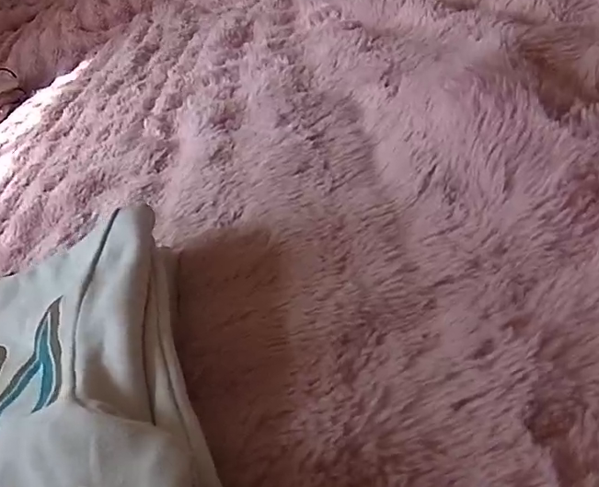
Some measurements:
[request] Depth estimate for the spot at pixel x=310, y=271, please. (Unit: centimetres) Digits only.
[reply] 31.8
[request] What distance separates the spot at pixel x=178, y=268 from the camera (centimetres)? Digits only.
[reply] 37.9
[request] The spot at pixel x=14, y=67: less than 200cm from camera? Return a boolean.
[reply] true
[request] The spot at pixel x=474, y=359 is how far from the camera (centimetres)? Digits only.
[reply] 22.3
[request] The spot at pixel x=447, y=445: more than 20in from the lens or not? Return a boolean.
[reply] false
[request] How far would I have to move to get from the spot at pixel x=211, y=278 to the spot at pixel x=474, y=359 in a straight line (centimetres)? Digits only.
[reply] 16.8
